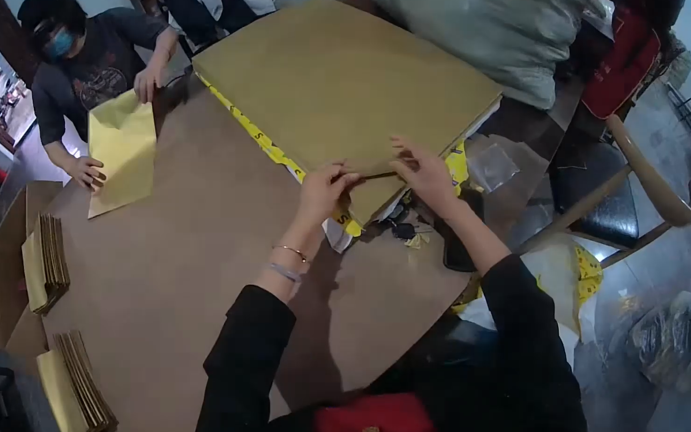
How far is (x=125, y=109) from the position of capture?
0.60 m

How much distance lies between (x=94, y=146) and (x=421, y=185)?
2.862ft

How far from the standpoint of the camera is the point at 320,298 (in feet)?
1.59

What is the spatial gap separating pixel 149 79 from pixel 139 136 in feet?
0.54

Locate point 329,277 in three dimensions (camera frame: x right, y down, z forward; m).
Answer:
(-0.028, 0.109, 0.500)

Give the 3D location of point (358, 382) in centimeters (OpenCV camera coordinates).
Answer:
(2.4, 28.0, 42.4)

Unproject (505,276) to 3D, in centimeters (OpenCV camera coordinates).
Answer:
(23.7, 8.8, 36.9)

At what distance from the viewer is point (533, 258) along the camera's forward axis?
900mm

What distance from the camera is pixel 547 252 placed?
2.860ft

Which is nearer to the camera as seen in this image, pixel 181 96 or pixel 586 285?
pixel 181 96

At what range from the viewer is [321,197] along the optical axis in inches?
17.08

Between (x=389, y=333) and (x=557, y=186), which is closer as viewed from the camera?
(x=389, y=333)

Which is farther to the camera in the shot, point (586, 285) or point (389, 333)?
point (586, 285)

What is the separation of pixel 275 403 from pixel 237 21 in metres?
1.23

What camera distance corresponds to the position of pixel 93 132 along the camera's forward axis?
22.48 inches

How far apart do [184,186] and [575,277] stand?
1309 millimetres

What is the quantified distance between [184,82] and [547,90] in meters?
1.09

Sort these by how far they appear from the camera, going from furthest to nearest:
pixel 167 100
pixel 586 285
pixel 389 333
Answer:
pixel 586 285
pixel 167 100
pixel 389 333

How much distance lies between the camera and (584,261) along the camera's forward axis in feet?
2.28

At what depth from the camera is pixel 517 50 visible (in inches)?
21.98

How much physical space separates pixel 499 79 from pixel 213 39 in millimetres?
1018

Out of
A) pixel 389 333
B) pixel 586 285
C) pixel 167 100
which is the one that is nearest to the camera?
pixel 389 333

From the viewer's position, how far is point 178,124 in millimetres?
655
